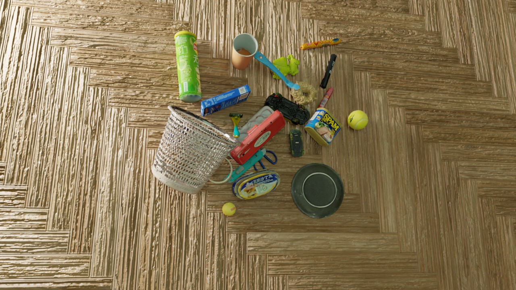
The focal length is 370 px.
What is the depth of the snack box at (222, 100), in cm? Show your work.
Opposite edges: (200, 109), (250, 91)
Actual size: about 16.6 cm
Size in the image = sqrt((250 - 200)^2 + (109 - 91)^2) = 53 px
Distance from the camera = focal length * actual size / size in the image = 370 * 16.6 / 53 = 115.9 cm
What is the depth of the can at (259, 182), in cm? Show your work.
Opposite edges: (232, 191), (280, 177)
Actual size: about 15.1 cm
Size in the image = sqrt((280 - 232)^2 + (191 - 177)^2) = 50 px
Distance from the camera = focal length * actual size / size in the image = 370 * 15.1 / 50 = 111.7 cm
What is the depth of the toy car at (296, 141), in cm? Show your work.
Opposite edges: (294, 129), (298, 157)
Actual size: about 9.1 cm
Size in the image = sqrt((298 - 294)^2 + (157 - 129)^2) = 28 px
Distance from the camera = focal length * actual size / size in the image = 370 * 9.1 / 28 = 120.2 cm
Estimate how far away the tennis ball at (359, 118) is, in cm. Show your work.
Opposite edges: (347, 120), (368, 120)
Actual size: about 7.0 cm
Size in the image = 368 - 347 = 21 px
Distance from the camera = focal length * actual size / size in the image = 370 * 7.0 / 21 = 123.3 cm
